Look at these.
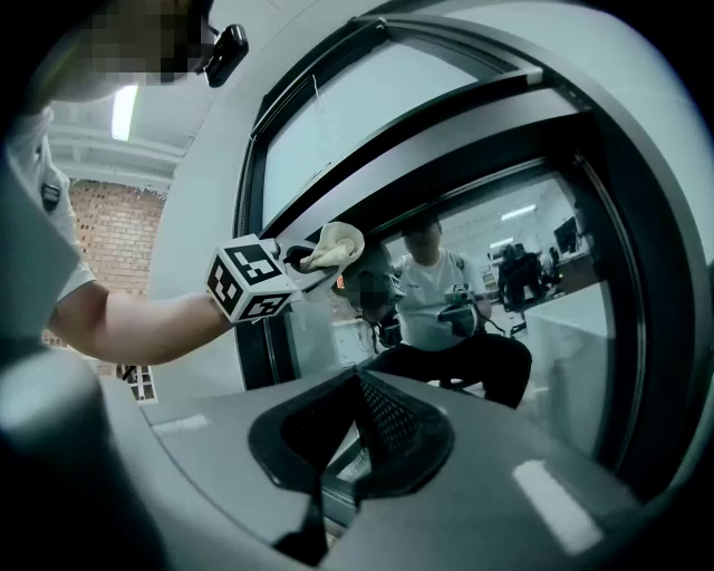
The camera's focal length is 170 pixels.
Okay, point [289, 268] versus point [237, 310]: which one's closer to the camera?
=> point [237, 310]
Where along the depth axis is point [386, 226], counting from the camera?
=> 31.1 centimeters
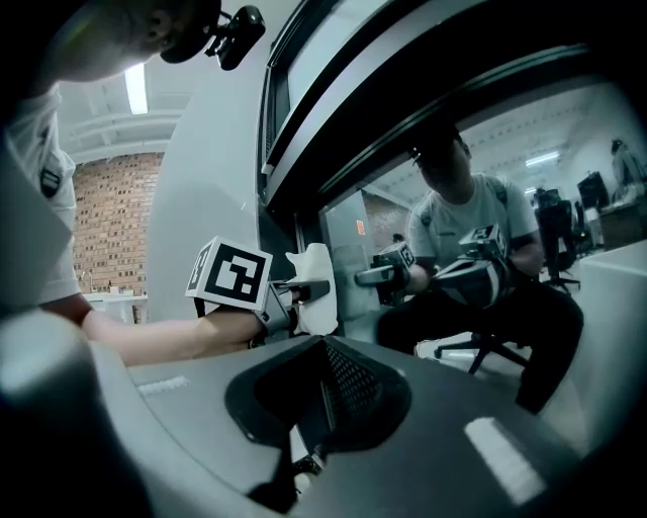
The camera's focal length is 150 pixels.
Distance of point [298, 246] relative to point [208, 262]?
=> 29.3 centimeters
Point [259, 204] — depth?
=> 37.1 centimeters
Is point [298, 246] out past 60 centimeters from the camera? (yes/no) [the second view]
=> no
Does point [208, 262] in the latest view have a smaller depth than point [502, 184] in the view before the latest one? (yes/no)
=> yes
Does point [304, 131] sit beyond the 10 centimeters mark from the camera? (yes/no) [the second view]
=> yes
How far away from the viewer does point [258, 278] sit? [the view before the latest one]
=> 16.1 centimeters
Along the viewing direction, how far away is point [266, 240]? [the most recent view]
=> 37.1 centimeters
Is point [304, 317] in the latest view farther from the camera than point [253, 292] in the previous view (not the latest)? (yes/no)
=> yes
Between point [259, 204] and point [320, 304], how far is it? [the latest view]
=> 30.1 centimeters
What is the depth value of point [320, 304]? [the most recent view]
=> 24.8 centimeters
